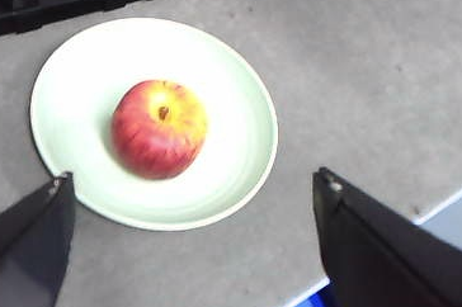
Of the right or left border of the picture, which does the apple sit away from?
Answer:
right
Would cropping away the left half of the photo leave the apple in it?
Answer:
no
Measured horizontally, which side edge of the photo is a longer distance from the cream-white plate at [81, 81]: left or right?
Answer:
right
After setting the jaws for the apple and then reaching for the cream-white plate at [81, 81], is the jaw gap too wide or too narrow?
Answer:
too narrow
Which half, top or bottom, does the cream-white plate at [81, 81] occupy after the frame is given a three-quarter turn anticlockwise?
Answer:
top
